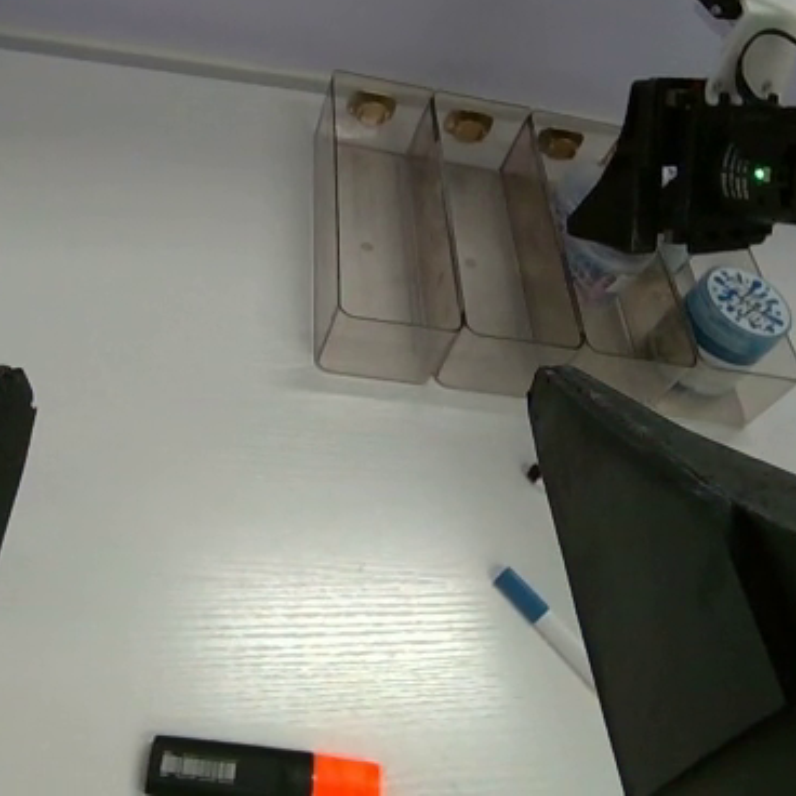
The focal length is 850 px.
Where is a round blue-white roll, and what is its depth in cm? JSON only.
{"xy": [740, 314], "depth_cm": 54.6}
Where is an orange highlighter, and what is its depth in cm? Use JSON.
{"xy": [182, 764], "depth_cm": 36.7}
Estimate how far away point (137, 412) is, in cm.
48.5
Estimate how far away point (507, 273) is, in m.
0.627
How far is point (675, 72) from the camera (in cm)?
77.5
